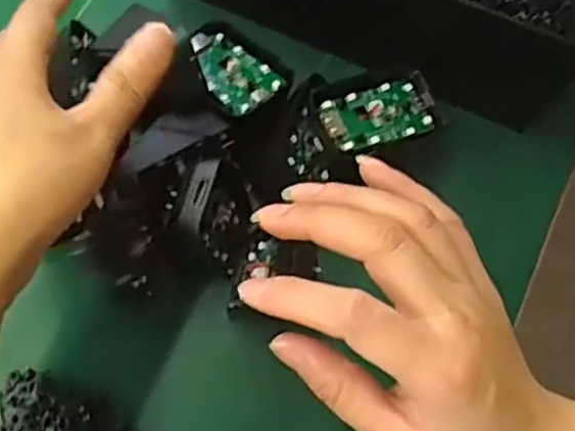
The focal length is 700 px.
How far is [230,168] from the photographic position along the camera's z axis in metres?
0.355

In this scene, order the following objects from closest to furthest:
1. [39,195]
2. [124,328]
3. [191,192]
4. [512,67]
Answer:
1. [39,195]
2. [191,192]
3. [124,328]
4. [512,67]

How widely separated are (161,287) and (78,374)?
61 mm

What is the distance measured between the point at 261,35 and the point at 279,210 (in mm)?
173

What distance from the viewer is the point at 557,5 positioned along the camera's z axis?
420mm

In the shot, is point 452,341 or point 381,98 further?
point 381,98

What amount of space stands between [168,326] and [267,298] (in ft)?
0.370

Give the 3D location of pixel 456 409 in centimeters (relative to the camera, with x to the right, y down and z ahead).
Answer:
(5.9, 6.8, 25.5)

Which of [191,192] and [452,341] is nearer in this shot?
[452,341]

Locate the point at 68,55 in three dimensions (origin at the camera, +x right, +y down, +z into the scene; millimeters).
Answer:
(-115, -83, 352)

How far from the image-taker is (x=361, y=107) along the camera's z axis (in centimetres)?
36.6

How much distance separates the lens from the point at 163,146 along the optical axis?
1.138ft

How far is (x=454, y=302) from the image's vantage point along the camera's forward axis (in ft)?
0.864

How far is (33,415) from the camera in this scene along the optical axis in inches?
13.13

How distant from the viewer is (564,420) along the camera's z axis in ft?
0.938

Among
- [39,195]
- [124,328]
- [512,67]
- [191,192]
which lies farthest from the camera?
[512,67]

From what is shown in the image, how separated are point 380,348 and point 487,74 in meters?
0.223

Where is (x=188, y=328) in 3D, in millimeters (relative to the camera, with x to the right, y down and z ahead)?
(-53, 59, 362)

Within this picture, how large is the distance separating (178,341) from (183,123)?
0.113 m

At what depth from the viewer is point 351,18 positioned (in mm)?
435

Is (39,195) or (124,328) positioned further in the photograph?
(124,328)

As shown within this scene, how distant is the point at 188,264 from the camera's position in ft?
1.187

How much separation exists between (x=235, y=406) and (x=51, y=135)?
7.21 inches
